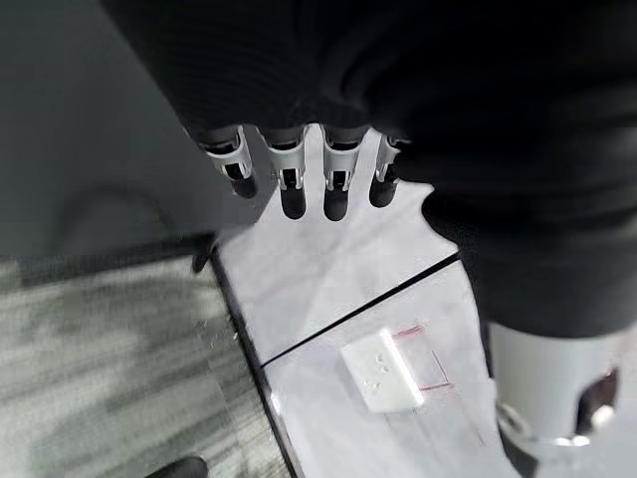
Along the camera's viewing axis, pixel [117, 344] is 613 millimetres out.
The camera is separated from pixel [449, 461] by 336 millimetres.
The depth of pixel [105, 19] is 196 millimetres.
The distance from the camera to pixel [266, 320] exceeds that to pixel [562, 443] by 544 millimetres.
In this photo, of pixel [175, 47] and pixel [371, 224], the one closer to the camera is pixel [175, 47].
